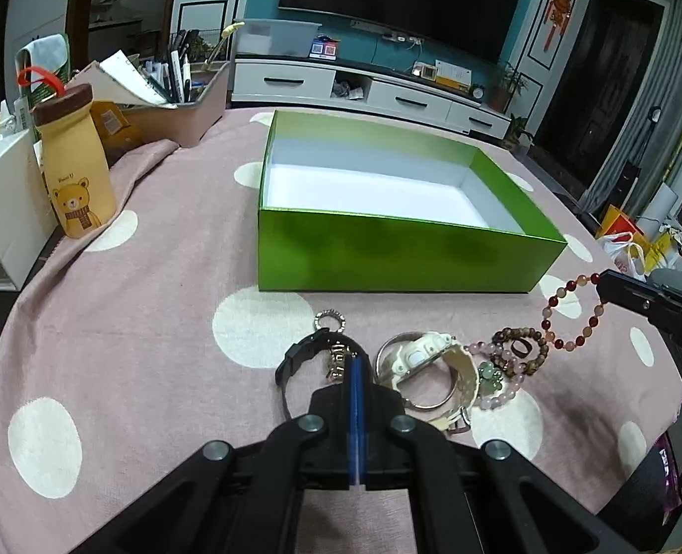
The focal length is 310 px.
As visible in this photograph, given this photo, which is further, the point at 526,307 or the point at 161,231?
the point at 526,307

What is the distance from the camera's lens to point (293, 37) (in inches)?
52.86

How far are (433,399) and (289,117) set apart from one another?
31.6cm

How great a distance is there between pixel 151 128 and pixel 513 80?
266.9cm

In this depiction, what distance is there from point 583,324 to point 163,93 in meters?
0.60

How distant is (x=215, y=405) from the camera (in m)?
0.16

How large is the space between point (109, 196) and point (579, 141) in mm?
3295

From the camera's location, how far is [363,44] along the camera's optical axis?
1659mm

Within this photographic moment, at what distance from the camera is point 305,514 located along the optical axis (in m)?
0.12

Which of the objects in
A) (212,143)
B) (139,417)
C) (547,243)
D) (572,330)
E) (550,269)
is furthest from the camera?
(212,143)

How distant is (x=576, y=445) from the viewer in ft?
0.55

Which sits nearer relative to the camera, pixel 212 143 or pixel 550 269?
pixel 550 269

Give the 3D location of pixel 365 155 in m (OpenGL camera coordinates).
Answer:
(0.029, 0.154, -0.362)

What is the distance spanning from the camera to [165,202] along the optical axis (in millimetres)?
273

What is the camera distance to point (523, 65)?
5.831 ft

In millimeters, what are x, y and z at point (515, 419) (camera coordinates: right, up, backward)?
(130, -106, -183)

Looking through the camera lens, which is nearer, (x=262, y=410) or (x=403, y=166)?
(x=262, y=410)

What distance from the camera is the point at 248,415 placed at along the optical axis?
0.16 metres

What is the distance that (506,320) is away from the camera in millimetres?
252

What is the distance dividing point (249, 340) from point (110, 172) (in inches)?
11.36

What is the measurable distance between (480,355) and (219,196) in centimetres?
29.0

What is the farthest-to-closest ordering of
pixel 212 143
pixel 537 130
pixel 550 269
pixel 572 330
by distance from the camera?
pixel 537 130
pixel 212 143
pixel 550 269
pixel 572 330

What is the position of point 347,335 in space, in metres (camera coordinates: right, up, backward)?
(0.004, -0.041, -0.211)
